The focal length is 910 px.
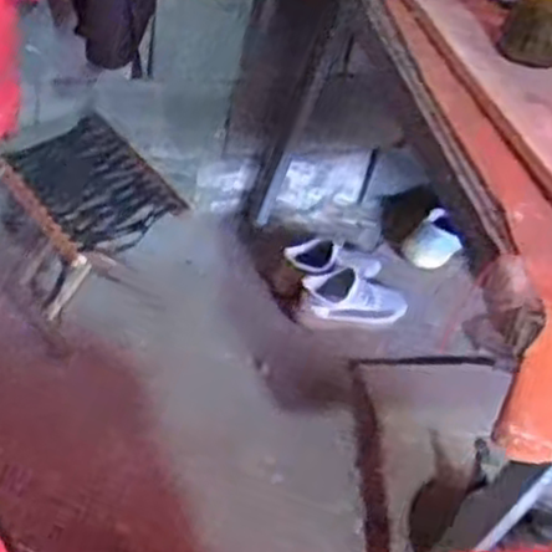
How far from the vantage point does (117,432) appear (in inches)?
62.33

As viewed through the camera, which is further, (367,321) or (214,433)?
(367,321)

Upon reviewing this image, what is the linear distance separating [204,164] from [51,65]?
0.419 meters

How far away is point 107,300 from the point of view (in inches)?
65.32

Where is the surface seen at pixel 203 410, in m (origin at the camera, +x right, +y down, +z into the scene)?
(-0.126, 0.230, 1.562)

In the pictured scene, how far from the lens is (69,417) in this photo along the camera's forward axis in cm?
155.6

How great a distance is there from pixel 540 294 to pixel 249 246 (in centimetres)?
108.6

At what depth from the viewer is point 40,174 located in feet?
5.299

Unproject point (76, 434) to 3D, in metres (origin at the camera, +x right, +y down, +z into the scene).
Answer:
(-0.346, 0.274, 1.558)

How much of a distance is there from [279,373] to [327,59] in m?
0.608

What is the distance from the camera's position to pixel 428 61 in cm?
108.3

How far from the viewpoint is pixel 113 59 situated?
164.9 centimetres

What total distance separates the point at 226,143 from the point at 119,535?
87.6 centimetres

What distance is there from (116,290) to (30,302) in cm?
18.6

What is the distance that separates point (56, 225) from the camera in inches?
60.98

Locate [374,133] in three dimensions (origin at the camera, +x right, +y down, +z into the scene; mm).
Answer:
(201, -297, 1939)

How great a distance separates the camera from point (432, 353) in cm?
183.4

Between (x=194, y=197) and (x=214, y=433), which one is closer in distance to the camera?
(x=214, y=433)

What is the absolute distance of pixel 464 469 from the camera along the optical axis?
5.584 feet

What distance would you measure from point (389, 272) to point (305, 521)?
2.011 feet
